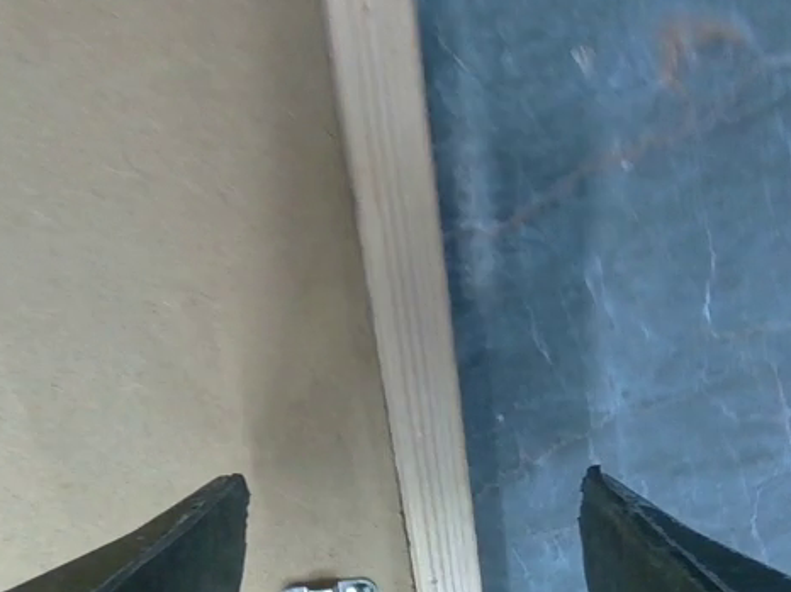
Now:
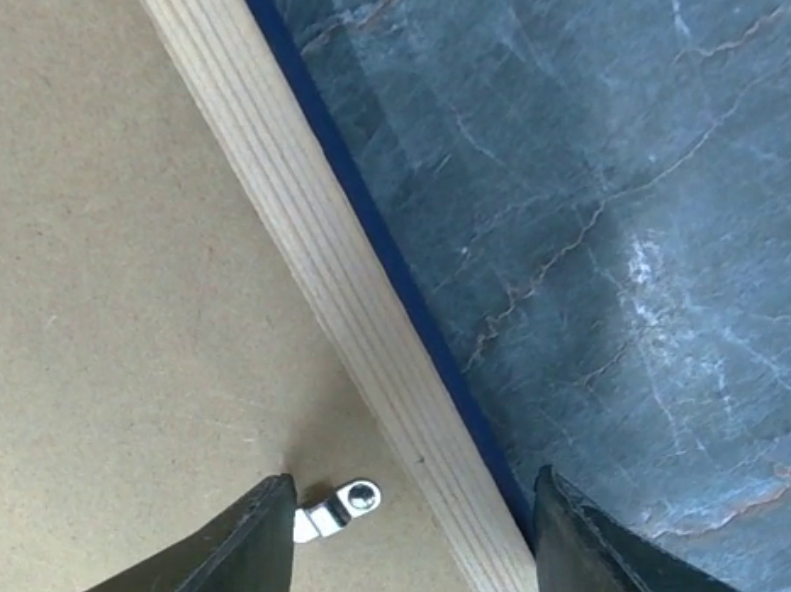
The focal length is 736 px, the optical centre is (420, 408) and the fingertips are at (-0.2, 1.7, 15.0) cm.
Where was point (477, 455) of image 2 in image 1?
[478, 573]
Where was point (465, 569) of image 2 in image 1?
out of view
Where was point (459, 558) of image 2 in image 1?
out of view
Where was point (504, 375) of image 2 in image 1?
[496, 517]
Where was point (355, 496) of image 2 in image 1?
[352, 591]
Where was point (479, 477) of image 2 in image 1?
[472, 590]
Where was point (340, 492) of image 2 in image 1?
[340, 584]
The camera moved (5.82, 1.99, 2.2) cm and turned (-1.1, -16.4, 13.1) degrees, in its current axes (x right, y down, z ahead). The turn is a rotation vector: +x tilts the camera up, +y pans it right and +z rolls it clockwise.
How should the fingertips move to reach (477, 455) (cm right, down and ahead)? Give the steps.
Match in image 1: (478, 573)
Lens distortion: small
Without the rotation = (478, 573) rotated by (1.1, 16.4, -13.1) degrees = (737, 526)
Disparity in x = 737 - 477 = 260 px
Pixels from centre = 737 - 420 = 317 px
Depth = (focal length * move right - pixels from centre * move ahead) / disparity = (736 * 5.82 - 317 * 2.2) / 260 = (4283.52 - 697.4) / 260 = 3586.12 / 260 = 13.8 cm
Right of the camera = (x - centre x) * depth / focal length = (477 - 420) * 13.8 / 736 = 1.1 cm
Down from the camera = (y - centre y) * depth / focal length = (455 - 408) * 13.8 / 736 = 0.9 cm
Offset = (right, down, depth) - fingertips = (1.1, 0.9, 13.8) - (-0.2, 1.7, 15.0) = (1.3, -0.8, -1.2) cm
Is that point where the fingertips would close? maybe
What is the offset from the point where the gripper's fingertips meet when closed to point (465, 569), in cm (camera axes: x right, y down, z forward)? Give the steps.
Match in image 1: out of view, so can't triangulate
Depth by eye ≈ 15.5 cm
Right of the camera = (x - centre x) * depth / focal length = (465 - 420) * 15.5 / 736 = 0.9 cm
Down from the camera = (y - centre y) * depth / focal length = (569 - 408) * 15.5 / 736 = 3.4 cm
Offset = (right, down, depth) - fingertips = (0.9, 3.4, 15.5) - (-0.2, 1.7, 15.0) = (1.1, 1.7, 0.5) cm
Is that point where the fingertips would close? maybe
